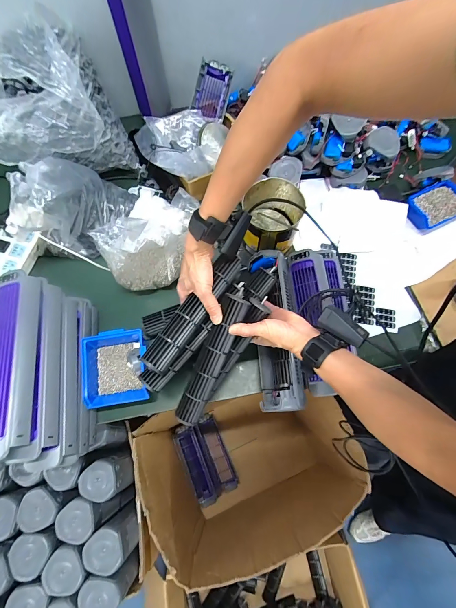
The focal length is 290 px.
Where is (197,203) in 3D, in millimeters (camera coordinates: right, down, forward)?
(-74, -235, 713)

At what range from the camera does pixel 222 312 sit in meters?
0.46

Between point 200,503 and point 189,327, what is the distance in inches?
34.27

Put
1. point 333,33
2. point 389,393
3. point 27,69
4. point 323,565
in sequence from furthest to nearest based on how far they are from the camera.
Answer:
point 323,565
point 27,69
point 389,393
point 333,33

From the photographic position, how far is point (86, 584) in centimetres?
51.7

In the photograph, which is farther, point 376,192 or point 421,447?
point 376,192

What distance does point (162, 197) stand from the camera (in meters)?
0.72

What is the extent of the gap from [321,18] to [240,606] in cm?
162.7

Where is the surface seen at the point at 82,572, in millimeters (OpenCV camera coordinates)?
(-281, 521, 525)

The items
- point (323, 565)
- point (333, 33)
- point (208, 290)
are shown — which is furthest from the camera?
point (323, 565)

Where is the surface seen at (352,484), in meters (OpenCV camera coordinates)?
(0.325, 0.474, 0.739)

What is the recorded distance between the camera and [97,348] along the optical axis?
57.7 cm

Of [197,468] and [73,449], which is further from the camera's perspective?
[197,468]

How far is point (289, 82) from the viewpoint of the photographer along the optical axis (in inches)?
11.90

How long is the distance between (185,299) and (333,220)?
0.46 m

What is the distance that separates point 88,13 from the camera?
28.30 inches

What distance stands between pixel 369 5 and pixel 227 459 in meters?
1.40

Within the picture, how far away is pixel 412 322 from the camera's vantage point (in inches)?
24.09

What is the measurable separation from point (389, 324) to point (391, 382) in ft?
0.91

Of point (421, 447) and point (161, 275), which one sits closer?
point (421, 447)

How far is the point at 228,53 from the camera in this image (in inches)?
32.96

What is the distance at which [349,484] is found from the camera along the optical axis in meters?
0.76

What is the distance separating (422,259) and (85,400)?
758 mm
